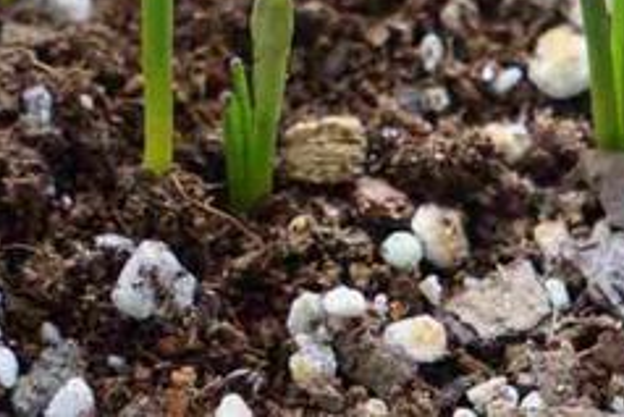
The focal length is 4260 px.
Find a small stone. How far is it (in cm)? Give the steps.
Location: (502, 302)
Opposite edges: (452, 313), (546, 292)
Apparent size = √((546 − 452)² + (313 − 292)²) = 96 px
True size ≈ 1.0 cm
Depth = focal length × true size / apparent size = 4260 × 1.0 / 96 = 44.4 cm
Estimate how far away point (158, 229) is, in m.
0.449
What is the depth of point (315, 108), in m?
0.465
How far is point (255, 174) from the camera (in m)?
0.449
